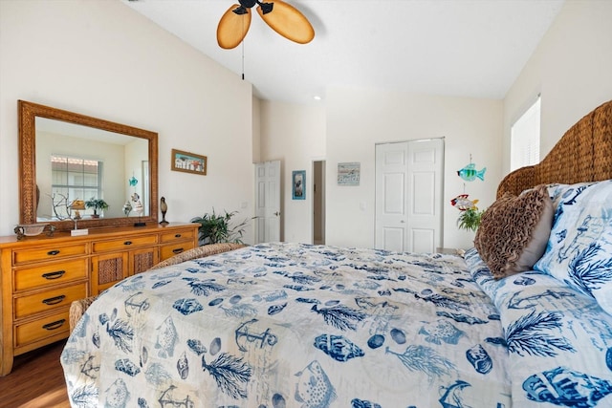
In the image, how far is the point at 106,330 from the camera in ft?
3.71

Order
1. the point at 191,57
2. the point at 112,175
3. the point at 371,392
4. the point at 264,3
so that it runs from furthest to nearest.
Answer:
1. the point at 191,57
2. the point at 112,175
3. the point at 264,3
4. the point at 371,392

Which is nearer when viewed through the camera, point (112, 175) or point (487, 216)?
point (487, 216)

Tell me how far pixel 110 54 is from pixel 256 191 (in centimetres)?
334

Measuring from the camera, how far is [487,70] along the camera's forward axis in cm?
279

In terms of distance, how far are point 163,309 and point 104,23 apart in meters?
3.22

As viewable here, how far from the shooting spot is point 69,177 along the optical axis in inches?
98.3

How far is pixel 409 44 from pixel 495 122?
1679mm

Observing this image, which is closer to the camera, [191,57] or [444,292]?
[444,292]

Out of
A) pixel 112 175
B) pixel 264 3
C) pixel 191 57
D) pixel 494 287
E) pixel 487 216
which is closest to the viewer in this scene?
pixel 494 287

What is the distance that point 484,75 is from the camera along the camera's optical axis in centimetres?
290

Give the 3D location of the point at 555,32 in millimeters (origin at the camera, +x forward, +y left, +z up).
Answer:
(1887, -1683, 1157)

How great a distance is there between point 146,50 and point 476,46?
344 centimetres

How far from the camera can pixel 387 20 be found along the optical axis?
2381mm

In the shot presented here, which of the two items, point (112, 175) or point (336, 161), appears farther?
point (336, 161)

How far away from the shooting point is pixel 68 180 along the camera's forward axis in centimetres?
249

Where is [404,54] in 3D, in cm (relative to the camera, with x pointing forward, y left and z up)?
(287, -102, 153)

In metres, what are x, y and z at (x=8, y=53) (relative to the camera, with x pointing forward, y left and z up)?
(2.17, 2.31, 1.17)

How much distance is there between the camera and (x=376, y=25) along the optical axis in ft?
8.15

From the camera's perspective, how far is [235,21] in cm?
242

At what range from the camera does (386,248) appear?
4.05 meters

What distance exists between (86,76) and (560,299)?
369 cm

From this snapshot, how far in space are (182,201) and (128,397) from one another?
286cm
